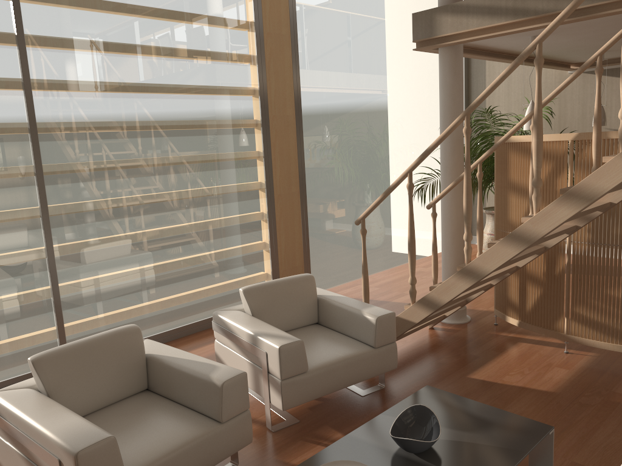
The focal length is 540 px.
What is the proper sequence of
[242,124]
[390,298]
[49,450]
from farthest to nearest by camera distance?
[390,298]
[242,124]
[49,450]

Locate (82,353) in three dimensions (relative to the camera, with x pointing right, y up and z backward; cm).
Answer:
(-115, -61, -271)

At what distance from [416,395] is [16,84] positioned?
11.1 feet

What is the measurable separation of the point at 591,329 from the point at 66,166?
13.3ft

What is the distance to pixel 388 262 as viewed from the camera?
698cm

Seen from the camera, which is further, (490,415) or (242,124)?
(242,124)

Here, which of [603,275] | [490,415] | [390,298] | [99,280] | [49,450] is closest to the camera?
[49,450]

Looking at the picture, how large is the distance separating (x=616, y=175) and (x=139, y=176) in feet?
11.3

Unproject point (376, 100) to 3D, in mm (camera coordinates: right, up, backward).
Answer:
(802, 1616, -6557)

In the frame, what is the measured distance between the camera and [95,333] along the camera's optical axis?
431 centimetres

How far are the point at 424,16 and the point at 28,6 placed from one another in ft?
9.86

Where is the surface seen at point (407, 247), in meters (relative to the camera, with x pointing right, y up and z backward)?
(1.30, -0.20, -7.25)

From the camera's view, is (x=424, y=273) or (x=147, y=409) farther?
(x=424, y=273)

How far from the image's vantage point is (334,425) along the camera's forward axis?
10.6 ft

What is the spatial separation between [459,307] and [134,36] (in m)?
3.46

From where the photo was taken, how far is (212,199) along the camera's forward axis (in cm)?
499

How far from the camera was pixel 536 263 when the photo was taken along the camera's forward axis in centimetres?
418

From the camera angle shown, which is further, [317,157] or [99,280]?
[317,157]

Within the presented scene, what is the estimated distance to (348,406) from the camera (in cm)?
344

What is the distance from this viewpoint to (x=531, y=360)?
3.97 metres

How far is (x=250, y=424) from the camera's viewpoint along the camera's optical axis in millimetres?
2715

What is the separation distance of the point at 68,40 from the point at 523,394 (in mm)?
4050

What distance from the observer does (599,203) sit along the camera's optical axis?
3489 millimetres
